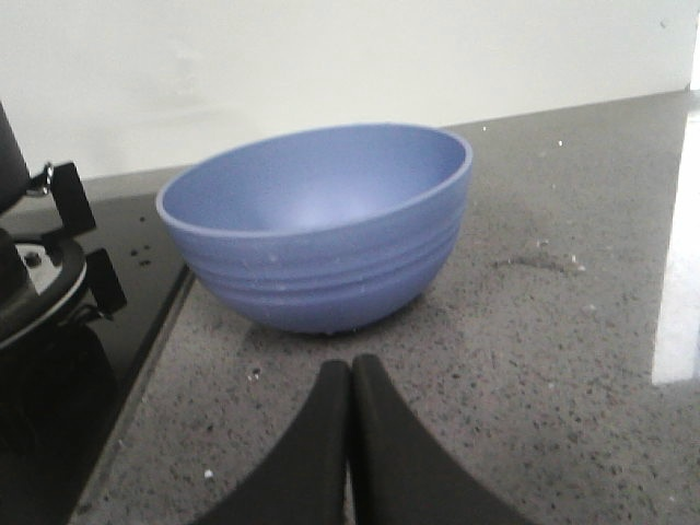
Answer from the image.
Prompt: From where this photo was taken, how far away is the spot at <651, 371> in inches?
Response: 8.3

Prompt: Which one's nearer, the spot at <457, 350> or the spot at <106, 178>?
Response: spot at <457, 350>

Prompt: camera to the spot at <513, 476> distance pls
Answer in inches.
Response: 7.0

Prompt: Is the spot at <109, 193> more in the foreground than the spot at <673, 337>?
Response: No

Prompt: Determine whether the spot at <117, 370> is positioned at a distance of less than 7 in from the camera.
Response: No

